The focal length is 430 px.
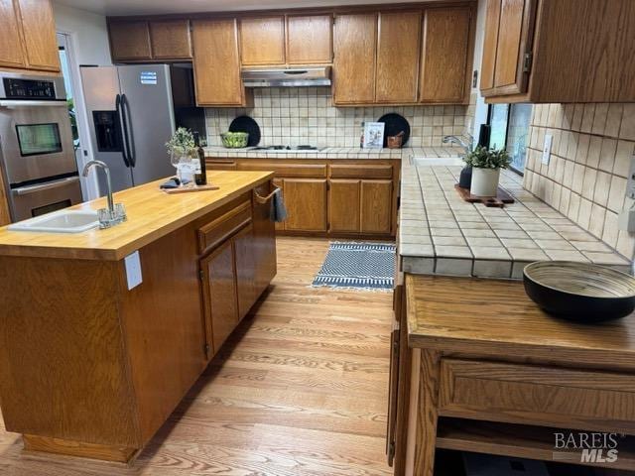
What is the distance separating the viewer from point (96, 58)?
4387 millimetres

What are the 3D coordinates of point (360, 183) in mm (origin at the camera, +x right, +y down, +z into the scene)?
(419, -525, 4219)

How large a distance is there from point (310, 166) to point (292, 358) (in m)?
2.33

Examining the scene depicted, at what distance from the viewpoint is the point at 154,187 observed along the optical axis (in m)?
2.53

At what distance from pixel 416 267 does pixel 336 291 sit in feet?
6.39

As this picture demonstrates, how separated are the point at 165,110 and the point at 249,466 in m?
3.42

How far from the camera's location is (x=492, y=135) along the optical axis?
361 centimetres

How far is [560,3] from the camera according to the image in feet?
3.65

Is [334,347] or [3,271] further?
[334,347]

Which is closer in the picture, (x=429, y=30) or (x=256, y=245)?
(x=256, y=245)

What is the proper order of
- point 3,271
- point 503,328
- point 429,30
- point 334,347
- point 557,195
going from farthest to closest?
point 429,30, point 334,347, point 557,195, point 3,271, point 503,328

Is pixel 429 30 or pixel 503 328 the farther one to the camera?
pixel 429 30

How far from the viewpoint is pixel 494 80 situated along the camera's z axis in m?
1.66

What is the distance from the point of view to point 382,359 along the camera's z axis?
2.36m

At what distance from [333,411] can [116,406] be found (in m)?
0.91

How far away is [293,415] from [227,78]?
3.54m

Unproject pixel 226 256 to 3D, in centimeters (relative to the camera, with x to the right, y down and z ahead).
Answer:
(-49, 10, 233)

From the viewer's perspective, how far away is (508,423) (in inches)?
43.6

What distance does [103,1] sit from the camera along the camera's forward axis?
3912 millimetres

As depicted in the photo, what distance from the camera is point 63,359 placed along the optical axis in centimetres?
155

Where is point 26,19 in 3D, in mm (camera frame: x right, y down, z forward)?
(-2026, -1522, 3021)

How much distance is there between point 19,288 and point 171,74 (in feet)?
10.4

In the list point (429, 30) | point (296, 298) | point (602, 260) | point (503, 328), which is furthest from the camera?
point (429, 30)
